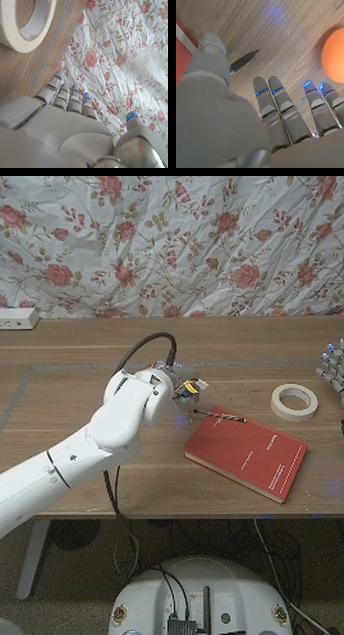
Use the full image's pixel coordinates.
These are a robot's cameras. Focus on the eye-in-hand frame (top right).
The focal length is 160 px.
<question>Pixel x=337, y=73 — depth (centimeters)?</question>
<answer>21.1 centimeters</answer>
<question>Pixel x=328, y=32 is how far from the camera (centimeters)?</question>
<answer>23.2 centimeters</answer>
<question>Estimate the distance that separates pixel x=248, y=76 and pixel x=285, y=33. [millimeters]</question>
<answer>81 millimeters</answer>
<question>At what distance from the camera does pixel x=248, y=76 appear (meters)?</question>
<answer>0.253 meters</answer>
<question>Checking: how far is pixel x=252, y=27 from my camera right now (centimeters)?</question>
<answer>19.8 centimeters</answer>
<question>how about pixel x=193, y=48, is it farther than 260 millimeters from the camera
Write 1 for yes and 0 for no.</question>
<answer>0</answer>
